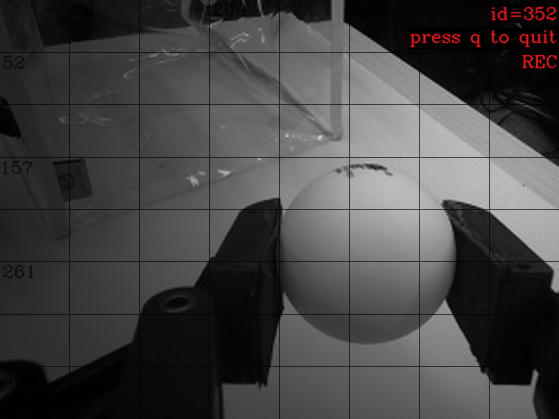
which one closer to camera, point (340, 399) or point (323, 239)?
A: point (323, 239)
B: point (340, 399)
A
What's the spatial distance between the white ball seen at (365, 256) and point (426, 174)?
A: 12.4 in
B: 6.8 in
A
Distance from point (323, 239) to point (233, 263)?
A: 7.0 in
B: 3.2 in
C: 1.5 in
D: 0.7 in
D
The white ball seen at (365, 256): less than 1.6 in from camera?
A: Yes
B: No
B
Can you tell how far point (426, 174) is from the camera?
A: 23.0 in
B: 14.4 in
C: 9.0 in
B
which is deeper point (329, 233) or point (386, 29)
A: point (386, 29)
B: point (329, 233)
A
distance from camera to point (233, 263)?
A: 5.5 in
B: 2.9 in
B
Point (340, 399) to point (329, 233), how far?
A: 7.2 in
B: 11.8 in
A
